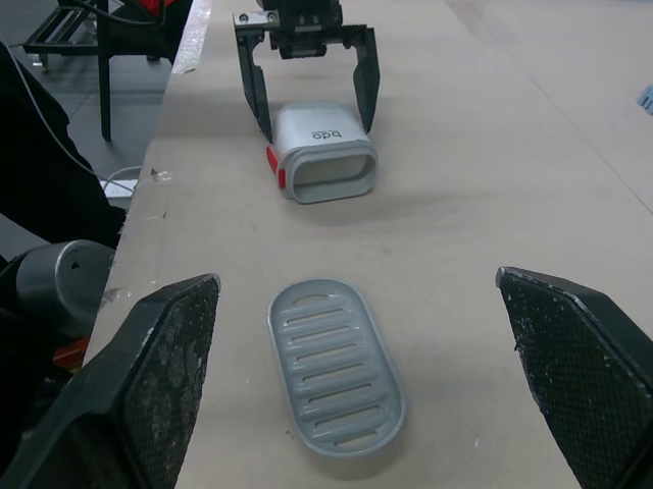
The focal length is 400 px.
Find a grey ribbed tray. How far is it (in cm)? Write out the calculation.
Position in the image: (343, 391)
Endpoints: (307, 281), (363, 454)
Size in pixels = sqrt((363 - 307)**2 + (454 - 281)**2) = 182 px
Physical size ~ 10.0 cm
Depth = focal length * physical size / size in pixels = 400 * 10.0 / 182 = 22.0 cm
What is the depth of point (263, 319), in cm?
22.7
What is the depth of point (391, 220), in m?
0.285
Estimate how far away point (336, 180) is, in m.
0.287
